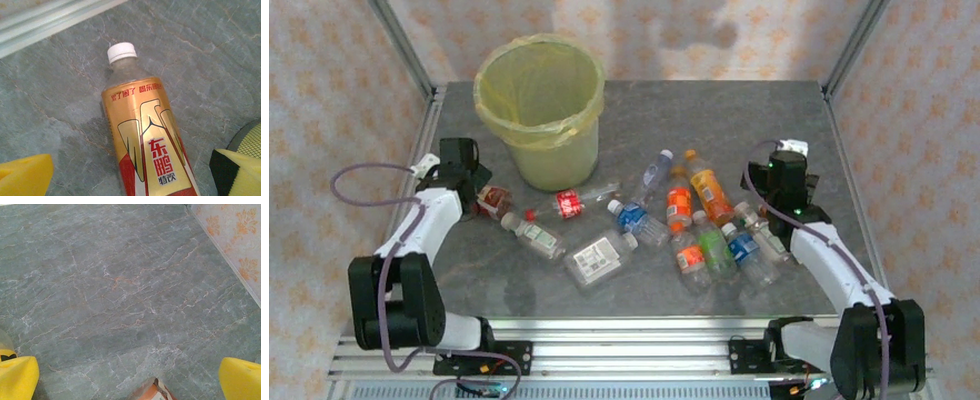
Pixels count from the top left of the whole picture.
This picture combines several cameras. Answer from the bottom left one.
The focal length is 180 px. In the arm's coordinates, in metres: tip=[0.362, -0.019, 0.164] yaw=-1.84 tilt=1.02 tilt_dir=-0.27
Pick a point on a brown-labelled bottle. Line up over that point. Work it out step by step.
Brown-labelled bottle: at (152, 398)
Going straight down, the gripper lands at: (128, 392)
Error right in the image ≈ 0.020 m
Error up in the image ≈ -0.010 m
Image right, in the arm's axes = (cos(yaw), sin(yaw)) = (cos(-1.84), sin(-1.84)) = (-0.266, -0.964)
Image up, in the arm's axes = (-sin(yaw), cos(yaw)) = (0.964, -0.266)
Move = error right * image right + error up * image up = 0.020 * (-0.266, -0.964) + (-0.010) * (0.964, -0.266) = (-0.015, -0.017) m
Target = tip + move = (0.362, -0.019) + (-0.015, -0.017) = (0.347, -0.036) m
Distance to move = sqrt((-0.015)^2 + (-0.017)^2) = 0.023 m
Already lined up (within 0.02 m)? 0.023 >= 0.02, so no
